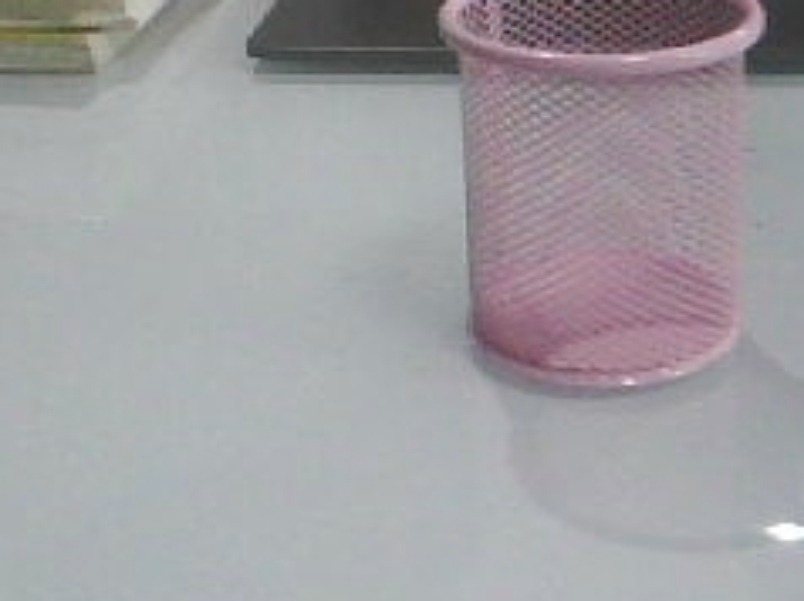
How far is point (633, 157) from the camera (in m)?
0.436
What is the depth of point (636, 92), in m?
0.428
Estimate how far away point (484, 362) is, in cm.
47.6
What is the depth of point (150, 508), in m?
0.417
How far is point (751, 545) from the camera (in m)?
0.402
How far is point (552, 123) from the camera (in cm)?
43.4
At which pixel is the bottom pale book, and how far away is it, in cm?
(82, 52), 70.5 cm
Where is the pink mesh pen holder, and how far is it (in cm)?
(603, 102), 42.8 cm
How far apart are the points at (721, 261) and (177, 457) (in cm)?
15.7
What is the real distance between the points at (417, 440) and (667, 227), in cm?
8.8
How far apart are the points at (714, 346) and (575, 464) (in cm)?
6.1
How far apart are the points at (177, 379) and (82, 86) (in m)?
0.270
